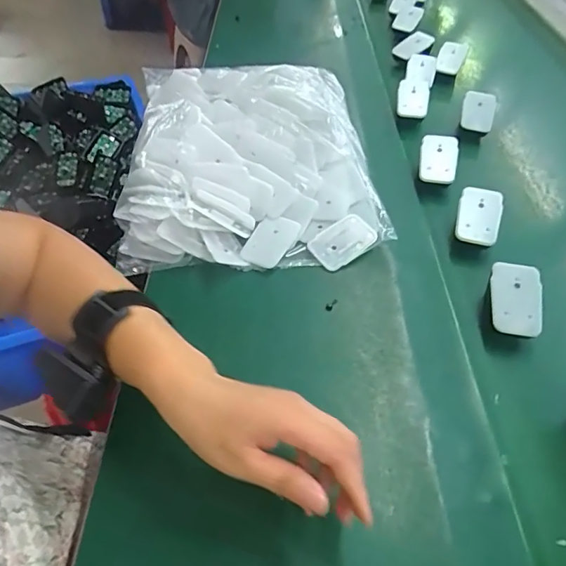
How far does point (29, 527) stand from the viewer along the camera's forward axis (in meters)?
0.33

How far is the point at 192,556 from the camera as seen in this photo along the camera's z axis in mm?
314

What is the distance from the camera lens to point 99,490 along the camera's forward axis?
330 millimetres

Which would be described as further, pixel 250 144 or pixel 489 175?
pixel 489 175

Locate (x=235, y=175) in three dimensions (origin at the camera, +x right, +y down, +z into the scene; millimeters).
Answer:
(-50, -114, 491)

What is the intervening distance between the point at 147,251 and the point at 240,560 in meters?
0.29

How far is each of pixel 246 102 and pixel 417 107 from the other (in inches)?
9.76

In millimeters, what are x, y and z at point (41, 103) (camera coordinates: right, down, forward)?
(-421, -312, 805)

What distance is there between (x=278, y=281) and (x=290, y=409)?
0.19 metres

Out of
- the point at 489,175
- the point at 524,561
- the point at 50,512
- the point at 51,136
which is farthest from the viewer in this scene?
the point at 51,136

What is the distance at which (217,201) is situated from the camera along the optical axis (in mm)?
476

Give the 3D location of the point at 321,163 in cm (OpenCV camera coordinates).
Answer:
(4.4, -13.8, 53.3)

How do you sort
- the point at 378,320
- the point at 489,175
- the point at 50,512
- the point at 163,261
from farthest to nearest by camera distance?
the point at 489,175 → the point at 163,261 → the point at 378,320 → the point at 50,512

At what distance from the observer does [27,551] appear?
32.0 centimetres

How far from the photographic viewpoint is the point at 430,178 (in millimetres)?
555

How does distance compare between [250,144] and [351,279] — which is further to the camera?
[250,144]

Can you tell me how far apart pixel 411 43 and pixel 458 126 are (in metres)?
0.21

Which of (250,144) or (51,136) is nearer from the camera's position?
(250,144)

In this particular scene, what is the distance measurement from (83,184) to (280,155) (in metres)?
0.39

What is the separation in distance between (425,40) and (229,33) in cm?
50.4

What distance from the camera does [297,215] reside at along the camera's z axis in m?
0.50

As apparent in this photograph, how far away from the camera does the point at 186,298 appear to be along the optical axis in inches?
17.51

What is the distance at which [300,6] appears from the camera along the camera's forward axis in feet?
3.11
